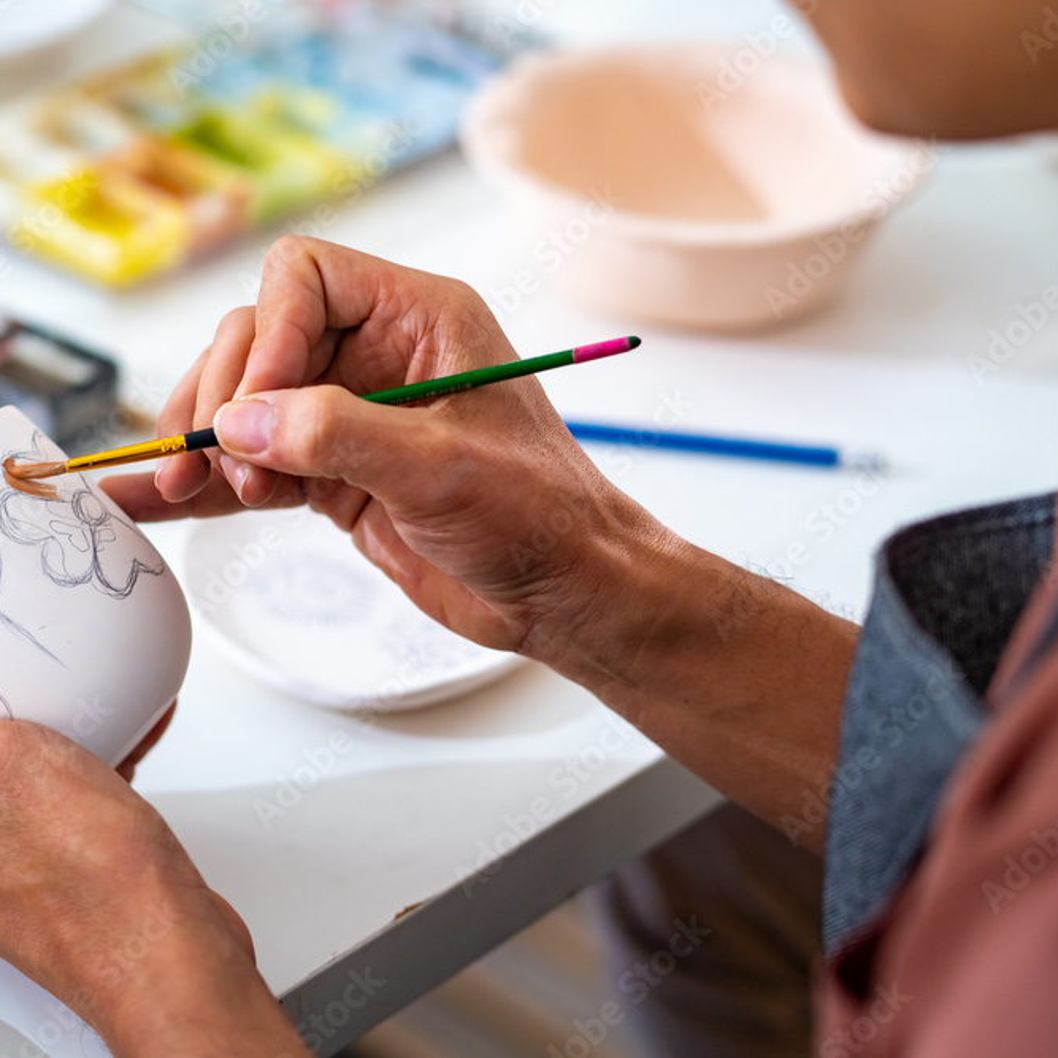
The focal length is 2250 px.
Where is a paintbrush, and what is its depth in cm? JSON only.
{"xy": [398, 394], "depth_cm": 57.3}
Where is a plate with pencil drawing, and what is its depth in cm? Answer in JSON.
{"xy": [322, 616], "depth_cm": 65.5}
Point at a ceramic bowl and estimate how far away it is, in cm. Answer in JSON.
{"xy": [687, 178], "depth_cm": 84.5}
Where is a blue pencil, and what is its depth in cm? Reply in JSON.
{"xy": [724, 444], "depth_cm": 72.3}
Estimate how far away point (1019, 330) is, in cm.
79.9
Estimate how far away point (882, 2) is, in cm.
56.6
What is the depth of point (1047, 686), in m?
0.46
